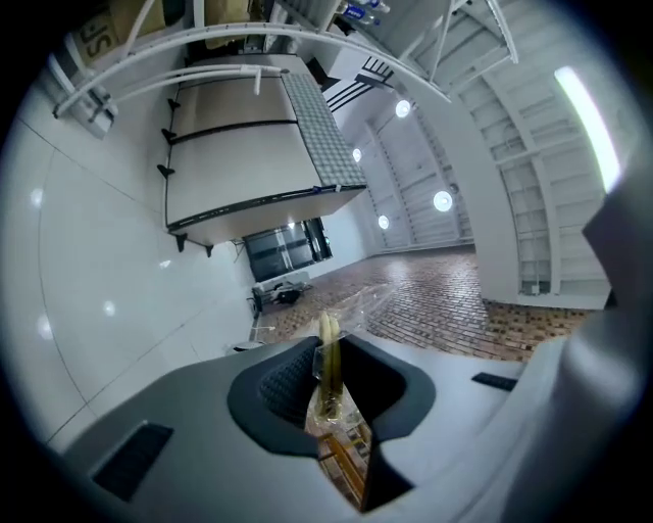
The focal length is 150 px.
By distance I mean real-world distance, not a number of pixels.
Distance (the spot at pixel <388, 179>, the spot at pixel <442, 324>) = 5.78 m
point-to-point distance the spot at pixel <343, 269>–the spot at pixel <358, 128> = 5.84 m
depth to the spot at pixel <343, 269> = 5.89 m
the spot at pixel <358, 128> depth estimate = 5.10 m
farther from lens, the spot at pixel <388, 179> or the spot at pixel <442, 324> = The spot at pixel <388, 179>
